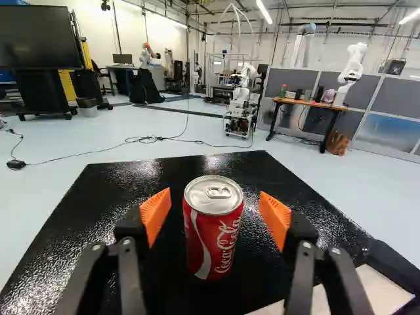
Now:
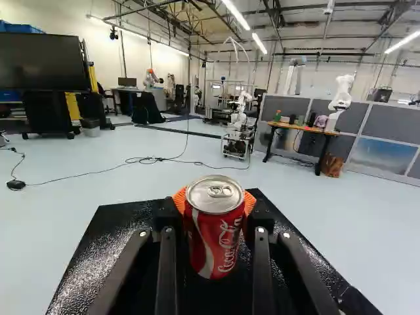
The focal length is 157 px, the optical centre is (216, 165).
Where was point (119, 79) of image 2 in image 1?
[114, 55]
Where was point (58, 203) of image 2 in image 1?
[59, 181]
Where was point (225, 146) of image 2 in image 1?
[227, 125]
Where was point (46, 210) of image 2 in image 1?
[47, 188]
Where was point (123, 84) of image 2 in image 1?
[118, 61]
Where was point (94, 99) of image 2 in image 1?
[89, 77]
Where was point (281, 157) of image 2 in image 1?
[285, 136]
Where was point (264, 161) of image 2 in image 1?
[267, 139]
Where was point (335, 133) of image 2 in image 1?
[343, 108]
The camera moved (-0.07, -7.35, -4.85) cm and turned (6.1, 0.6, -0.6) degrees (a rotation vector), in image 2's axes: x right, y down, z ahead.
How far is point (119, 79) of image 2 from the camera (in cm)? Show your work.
In image 1: (114, 55)
Lens distortion: small
Without the rotation = (114, 55) rotated by (-6.1, -0.6, 0.6) degrees = (119, 77)
Disparity in y = 77 - 79 = -2 px, too small to triangulate
Depth ≈ 595.1 cm
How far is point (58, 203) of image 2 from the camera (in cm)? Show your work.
In image 1: (59, 181)
Lens distortion: small
Without the rotation = (59, 181) rotated by (-6.1, -0.6, 0.6) degrees = (53, 197)
Disparity in y = 197 - 203 = -6 px, too small to triangulate
Depth ≈ 148.7 cm
